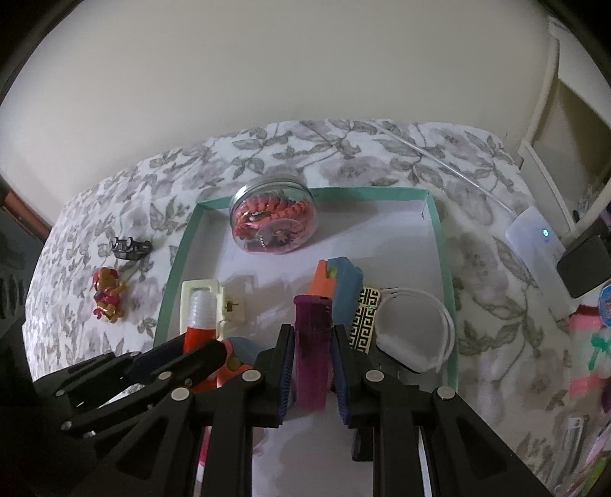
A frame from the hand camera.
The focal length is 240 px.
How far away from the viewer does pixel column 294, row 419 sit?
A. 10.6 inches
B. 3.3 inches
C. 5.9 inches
C
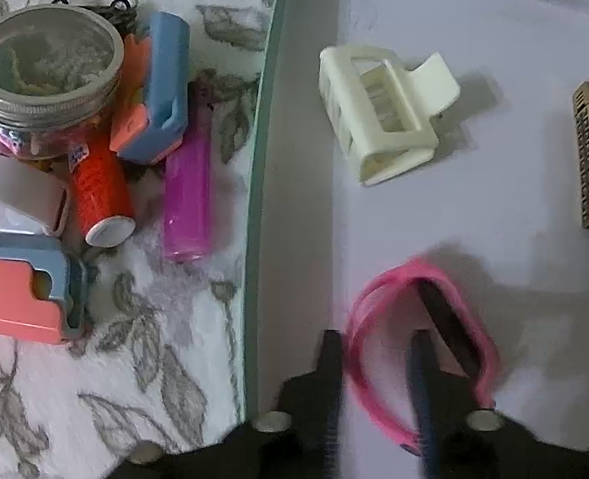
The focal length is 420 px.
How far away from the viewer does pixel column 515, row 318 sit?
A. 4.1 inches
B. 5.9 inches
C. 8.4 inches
B
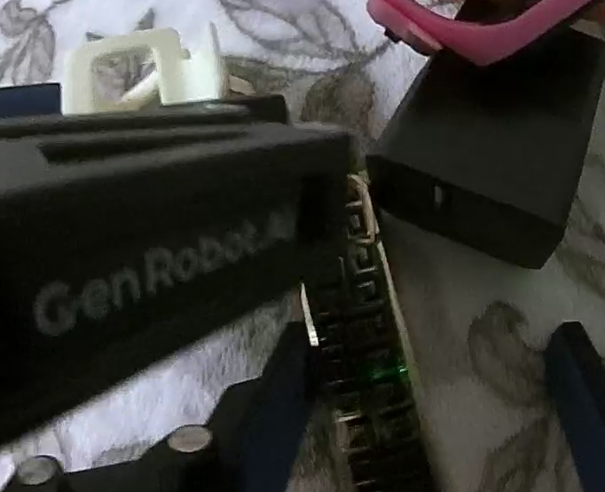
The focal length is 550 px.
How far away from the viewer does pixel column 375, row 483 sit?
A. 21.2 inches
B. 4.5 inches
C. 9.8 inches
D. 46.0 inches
B
